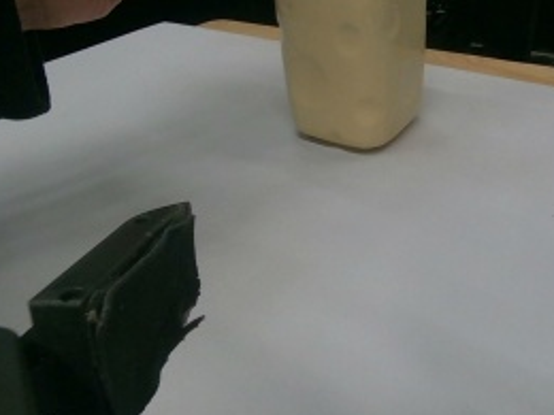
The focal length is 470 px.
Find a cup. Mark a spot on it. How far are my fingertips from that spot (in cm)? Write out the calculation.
Where the fingertips would meet: pixel (374, 230), depth ~ 11.2 cm
Cup: pixel (352, 28), depth ~ 27.6 cm
Forward = object depth - fingertip depth = 27.6 - 11.2 = 16.4 cm
Right of the fingertips ~ 0.0 cm
Down from the fingertips ~ -11.1 cm
Total distance = sqrt(forward**2 + right**2 + down**2) = sqrt(16.4**2 + 0.0**2 + (-11.1)**2) = 19.8 cm
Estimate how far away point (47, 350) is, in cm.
6.2
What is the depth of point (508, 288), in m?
0.223
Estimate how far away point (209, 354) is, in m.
0.205
